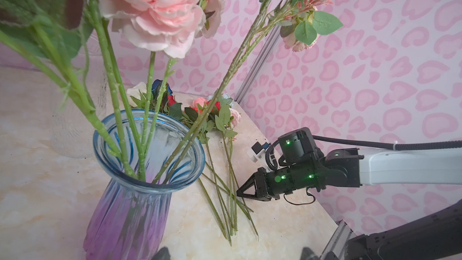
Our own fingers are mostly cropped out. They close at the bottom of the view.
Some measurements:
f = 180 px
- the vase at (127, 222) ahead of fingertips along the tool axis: 10.2 cm
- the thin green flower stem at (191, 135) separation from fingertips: 14.3 cm
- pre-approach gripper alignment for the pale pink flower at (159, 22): 4.7 cm to the left, 10.8 cm up
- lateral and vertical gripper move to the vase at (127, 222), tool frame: 12.7 cm to the left, 7.9 cm down
